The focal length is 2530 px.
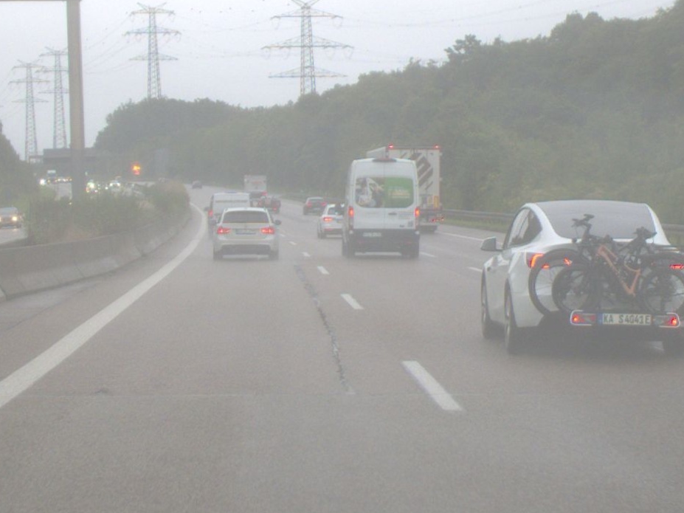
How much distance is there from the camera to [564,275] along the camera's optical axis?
24.2 meters

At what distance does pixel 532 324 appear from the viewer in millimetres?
24120

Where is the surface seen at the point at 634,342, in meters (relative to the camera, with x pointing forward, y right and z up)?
(23.54, 2.71, -0.80)

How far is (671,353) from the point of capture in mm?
23380

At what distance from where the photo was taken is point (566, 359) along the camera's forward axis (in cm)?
2358

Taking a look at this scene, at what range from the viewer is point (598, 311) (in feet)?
78.9

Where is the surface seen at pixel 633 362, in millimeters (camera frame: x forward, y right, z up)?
(23412, 2693, -972)

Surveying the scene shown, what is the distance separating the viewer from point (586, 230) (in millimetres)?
24107

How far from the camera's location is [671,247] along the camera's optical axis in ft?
78.7

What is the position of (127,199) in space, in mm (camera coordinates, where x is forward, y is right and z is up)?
(60154, -5118, 1338)

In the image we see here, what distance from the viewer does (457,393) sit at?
21.0 metres

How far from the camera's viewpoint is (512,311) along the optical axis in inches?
937
